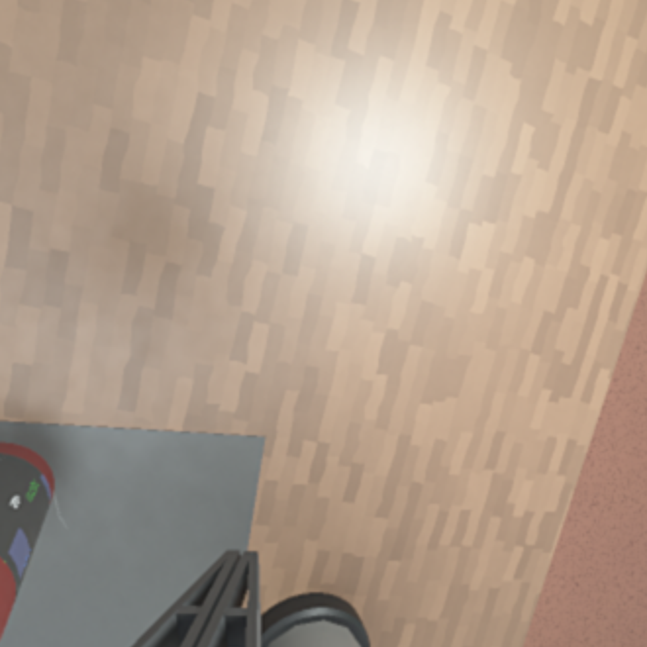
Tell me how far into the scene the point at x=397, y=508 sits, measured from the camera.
42.3 cm
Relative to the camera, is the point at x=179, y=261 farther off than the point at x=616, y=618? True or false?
false
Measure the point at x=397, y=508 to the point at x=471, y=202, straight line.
21.6 cm
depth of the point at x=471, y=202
39.0 cm
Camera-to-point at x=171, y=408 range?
37.1 cm
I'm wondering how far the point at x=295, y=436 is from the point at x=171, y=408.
7.8 cm
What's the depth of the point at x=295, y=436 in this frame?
39.3 cm
